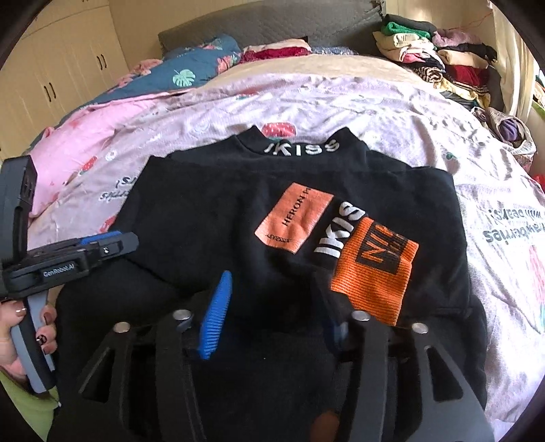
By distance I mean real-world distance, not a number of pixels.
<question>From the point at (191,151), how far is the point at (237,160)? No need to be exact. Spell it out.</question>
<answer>Four inches</answer>
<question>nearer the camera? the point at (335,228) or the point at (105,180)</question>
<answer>The point at (335,228)</answer>
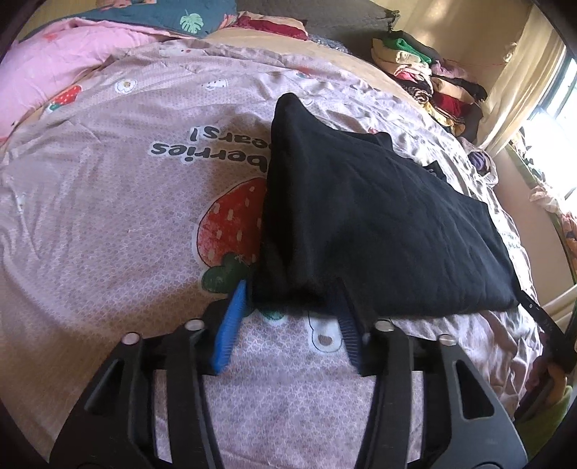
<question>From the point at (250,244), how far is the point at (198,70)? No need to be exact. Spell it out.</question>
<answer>Fourteen inches</answer>
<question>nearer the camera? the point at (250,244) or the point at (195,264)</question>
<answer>The point at (195,264)</answer>
